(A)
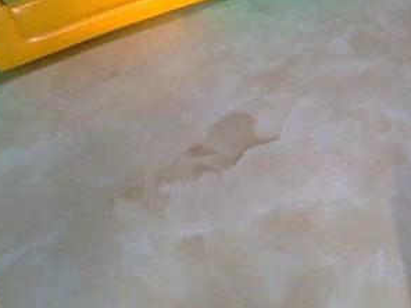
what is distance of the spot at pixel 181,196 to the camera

256 mm.

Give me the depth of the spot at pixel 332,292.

227 mm.

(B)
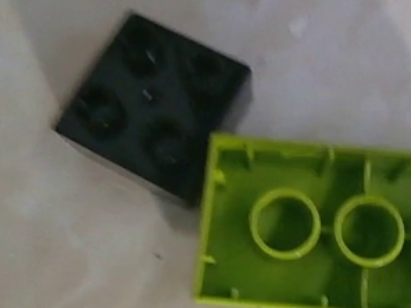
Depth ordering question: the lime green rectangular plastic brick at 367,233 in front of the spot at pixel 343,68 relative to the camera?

Yes.

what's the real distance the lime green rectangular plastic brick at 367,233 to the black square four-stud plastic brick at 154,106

51 mm.

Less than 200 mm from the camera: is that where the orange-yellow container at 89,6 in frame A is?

No.

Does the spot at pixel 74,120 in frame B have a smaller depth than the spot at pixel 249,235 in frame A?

Yes.

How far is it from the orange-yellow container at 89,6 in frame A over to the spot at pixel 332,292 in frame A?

177 mm.

